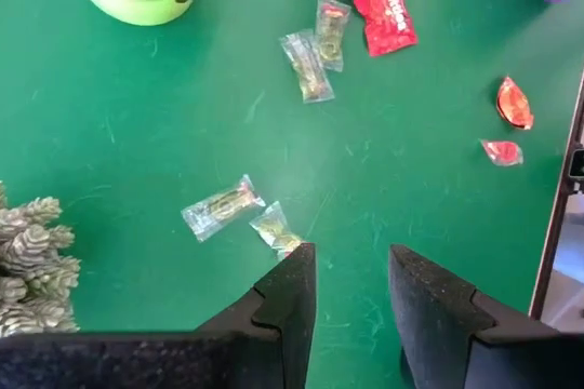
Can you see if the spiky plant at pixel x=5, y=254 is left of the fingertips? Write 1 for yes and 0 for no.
1
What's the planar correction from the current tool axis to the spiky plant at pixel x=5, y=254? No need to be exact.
8 in left, then 2 in down
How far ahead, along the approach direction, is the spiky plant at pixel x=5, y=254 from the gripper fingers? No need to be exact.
4 in
